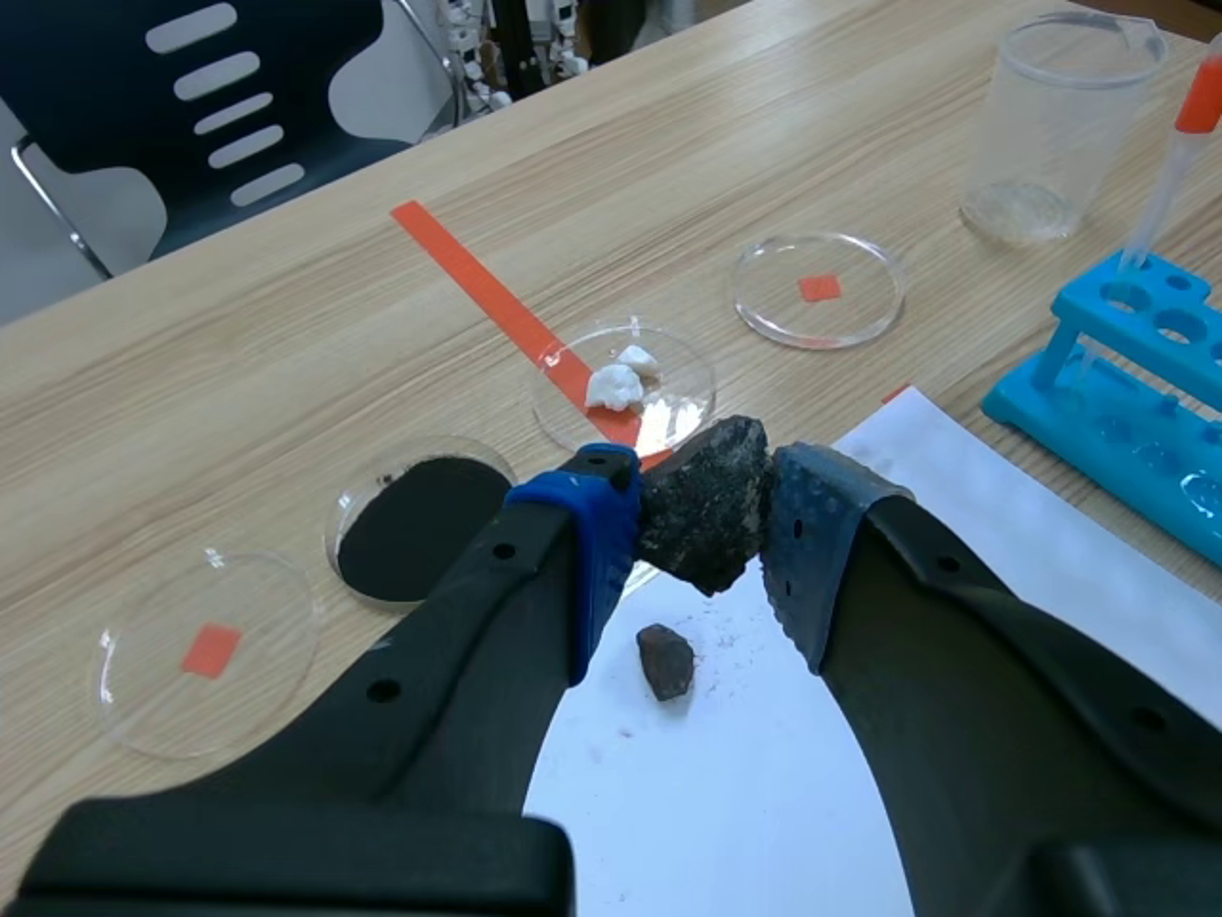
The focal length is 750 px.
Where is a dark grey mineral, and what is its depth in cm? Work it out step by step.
Location: (705, 493)
Endpoints: (643, 497), (766, 509)
Apparent size = sqrt((766 - 643)**2 + (509 - 497)**2) = 124 px
Real size ~ 2.5 cm
Distance from the camera = focal length * real size / apparent size = 750 * 2.5 / 124 = 15.1 cm
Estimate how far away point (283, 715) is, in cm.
28.7
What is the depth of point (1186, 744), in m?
0.068
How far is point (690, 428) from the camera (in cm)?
35.7
